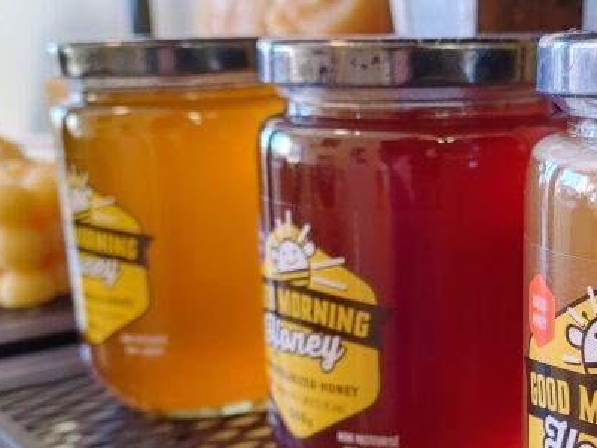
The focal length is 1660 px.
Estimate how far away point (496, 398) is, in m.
0.358
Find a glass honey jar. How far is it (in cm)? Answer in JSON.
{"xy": [399, 264], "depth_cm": 34.5}
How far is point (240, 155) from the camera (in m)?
0.414
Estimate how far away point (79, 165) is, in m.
0.420
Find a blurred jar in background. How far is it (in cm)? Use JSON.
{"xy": [165, 218], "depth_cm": 41.6}
